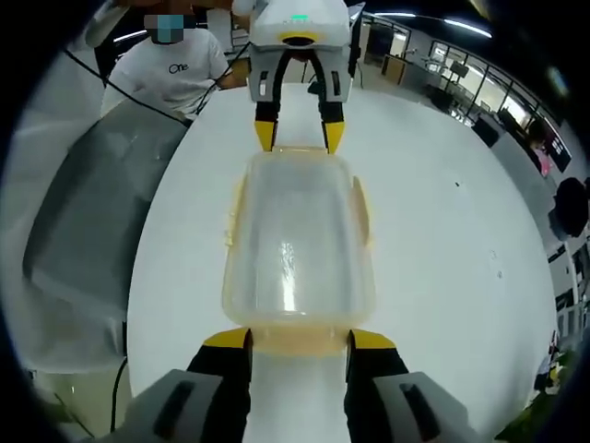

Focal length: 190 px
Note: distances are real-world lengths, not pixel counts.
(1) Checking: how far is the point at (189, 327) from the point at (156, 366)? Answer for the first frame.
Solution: 0.077 metres.
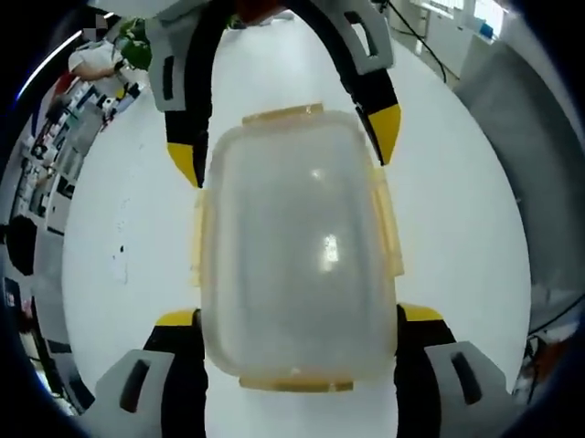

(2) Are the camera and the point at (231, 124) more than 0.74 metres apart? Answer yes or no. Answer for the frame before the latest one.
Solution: No.
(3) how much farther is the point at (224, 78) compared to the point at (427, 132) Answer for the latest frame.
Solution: 0.104 metres.
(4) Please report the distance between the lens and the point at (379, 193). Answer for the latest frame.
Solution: 0.168 metres.
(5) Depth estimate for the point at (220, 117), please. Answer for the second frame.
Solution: 0.244 metres.
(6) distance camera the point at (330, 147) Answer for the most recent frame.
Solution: 0.189 metres.
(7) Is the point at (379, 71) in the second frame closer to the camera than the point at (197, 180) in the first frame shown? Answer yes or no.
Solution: Yes.
